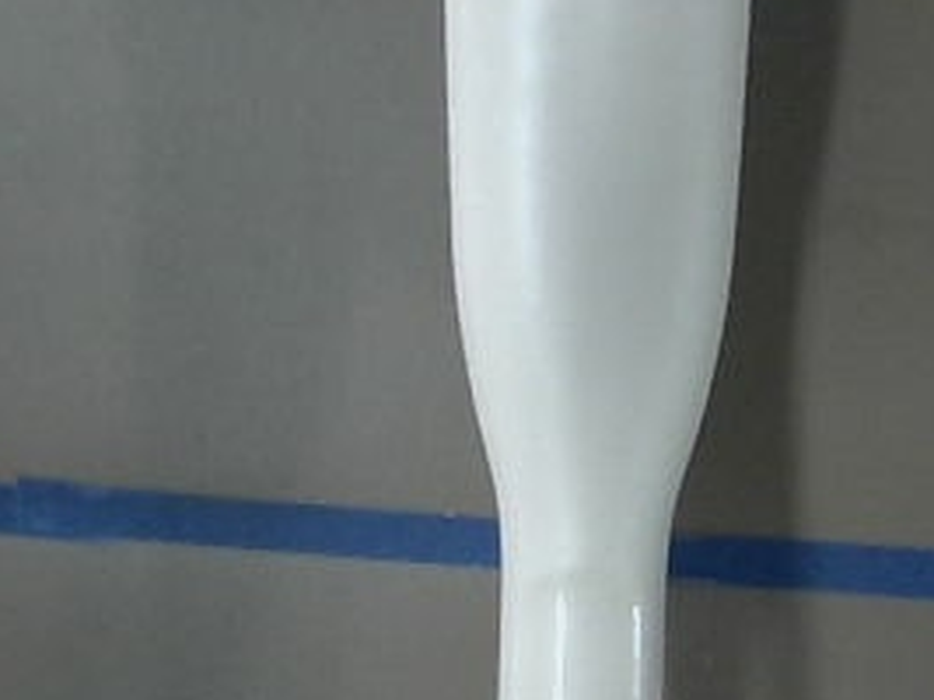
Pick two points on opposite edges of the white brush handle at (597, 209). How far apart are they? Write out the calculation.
Real size ≈ 3.7 cm
Edges: (453, 209), (732, 209)
Size in pixels = 732 - 453 = 279 px
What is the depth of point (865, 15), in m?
0.255
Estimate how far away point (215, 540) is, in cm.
28.3
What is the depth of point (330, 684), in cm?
29.1
